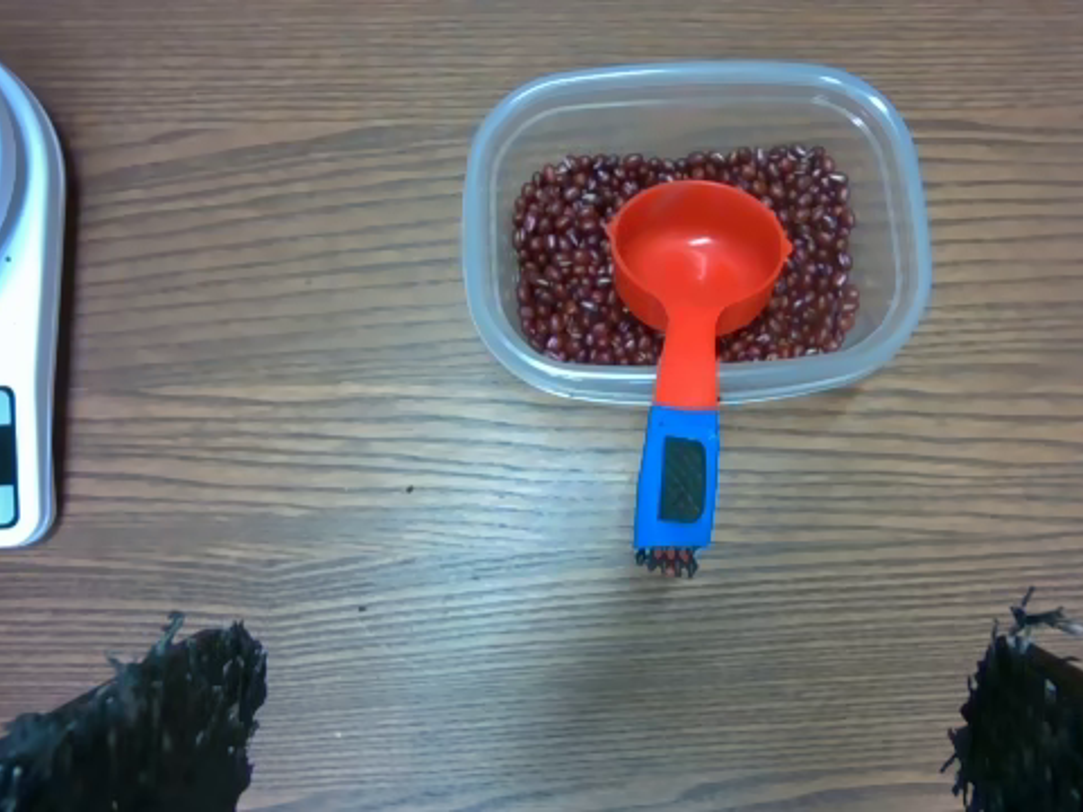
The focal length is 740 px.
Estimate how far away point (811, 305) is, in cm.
28.8
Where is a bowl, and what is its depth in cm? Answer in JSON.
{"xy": [671, 109], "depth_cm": 27.0}
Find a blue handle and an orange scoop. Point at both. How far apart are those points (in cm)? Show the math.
Blue handle: pixel (678, 463), depth: about 21.9 cm
Orange scoop: pixel (698, 235), depth: about 29.4 cm
Offset in the image plane: about 8.6 cm
Depth offset = 29.4 - 21.9 = 7.5 cm
Distance = sqrt(offset in the image plane^2 + depth offset^2) = sqrt(8.6^2 + 7.5^2) = 11.4 cm
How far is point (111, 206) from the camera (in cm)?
32.0
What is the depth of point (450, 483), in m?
0.305
